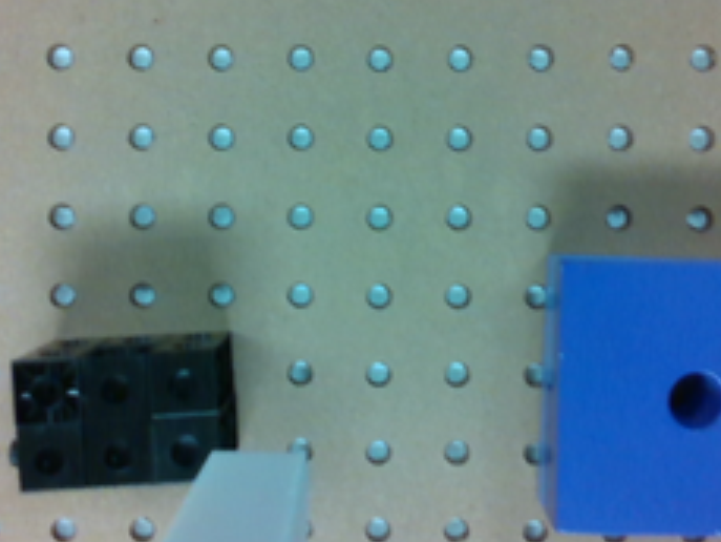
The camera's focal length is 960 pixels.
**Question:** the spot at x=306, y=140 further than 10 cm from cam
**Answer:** yes

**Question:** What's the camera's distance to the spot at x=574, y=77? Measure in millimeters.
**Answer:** 305 mm

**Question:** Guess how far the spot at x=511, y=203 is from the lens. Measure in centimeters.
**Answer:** 30.9 cm

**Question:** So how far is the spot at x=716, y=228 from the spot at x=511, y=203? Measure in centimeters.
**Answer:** 6.5 cm

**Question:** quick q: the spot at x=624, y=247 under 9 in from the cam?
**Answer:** no

